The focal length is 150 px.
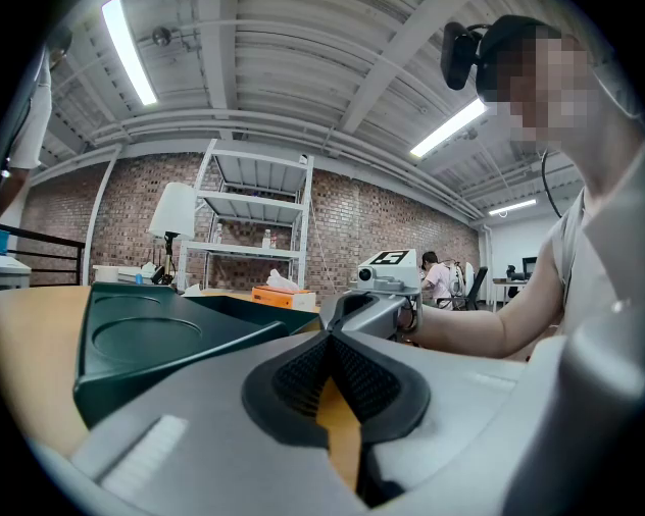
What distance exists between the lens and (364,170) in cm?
223.3

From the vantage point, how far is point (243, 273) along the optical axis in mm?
1515

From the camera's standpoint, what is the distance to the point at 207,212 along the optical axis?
1.439 meters

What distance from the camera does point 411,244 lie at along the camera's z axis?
95.61 inches

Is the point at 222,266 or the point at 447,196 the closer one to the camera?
the point at 222,266

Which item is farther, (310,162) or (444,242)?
(444,242)

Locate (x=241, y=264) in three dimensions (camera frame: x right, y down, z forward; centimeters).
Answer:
(-85.3, 7.1, 151.6)

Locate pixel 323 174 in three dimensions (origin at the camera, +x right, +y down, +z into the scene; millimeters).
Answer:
(5, -1168, 2001)

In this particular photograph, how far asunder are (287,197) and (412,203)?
228.4 centimetres

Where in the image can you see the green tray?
[150,340]

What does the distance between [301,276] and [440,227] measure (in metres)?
3.244

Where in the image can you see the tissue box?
[285, 296]

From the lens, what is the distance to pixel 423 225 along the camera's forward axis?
2583 millimetres

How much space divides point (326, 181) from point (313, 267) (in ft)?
3.980

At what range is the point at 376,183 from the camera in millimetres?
2305

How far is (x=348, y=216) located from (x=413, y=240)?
52.26 inches

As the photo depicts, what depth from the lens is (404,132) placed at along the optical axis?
5.597 ft

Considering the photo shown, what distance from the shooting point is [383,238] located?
2.221 metres

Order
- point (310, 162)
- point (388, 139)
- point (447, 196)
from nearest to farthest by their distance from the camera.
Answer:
point (310, 162) < point (388, 139) < point (447, 196)
